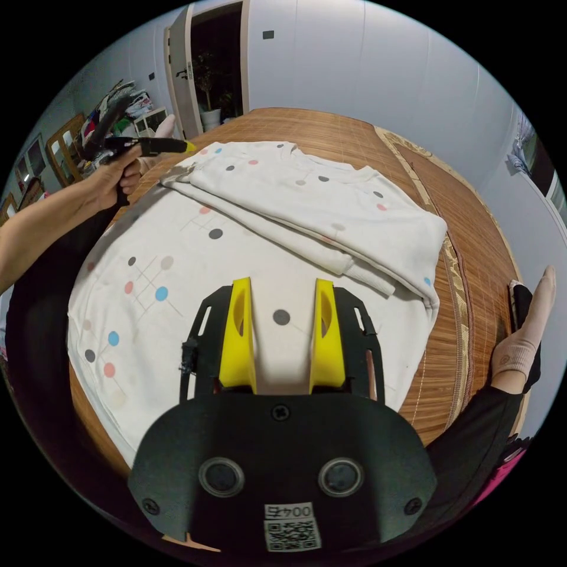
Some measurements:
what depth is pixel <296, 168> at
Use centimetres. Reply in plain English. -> Maybe 29.8 centimeters.
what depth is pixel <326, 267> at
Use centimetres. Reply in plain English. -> Maybe 18.7 centimeters.
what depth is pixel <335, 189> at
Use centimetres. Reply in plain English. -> Maybe 25.0 centimeters.
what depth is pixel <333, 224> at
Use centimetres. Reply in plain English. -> Maybe 19.2 centimeters.
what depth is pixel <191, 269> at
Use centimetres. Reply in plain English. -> Maybe 18.6 centimeters.
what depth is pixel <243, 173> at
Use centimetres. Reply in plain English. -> Maybe 26.2 centimeters.
